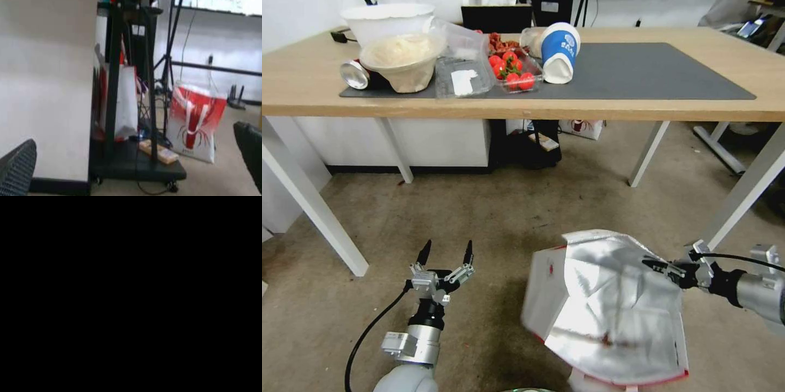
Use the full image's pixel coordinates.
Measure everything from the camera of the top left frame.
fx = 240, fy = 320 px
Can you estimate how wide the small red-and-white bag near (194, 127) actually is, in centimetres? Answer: approx. 26.8 centimetres
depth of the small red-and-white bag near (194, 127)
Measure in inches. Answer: approx. 52.3 inches
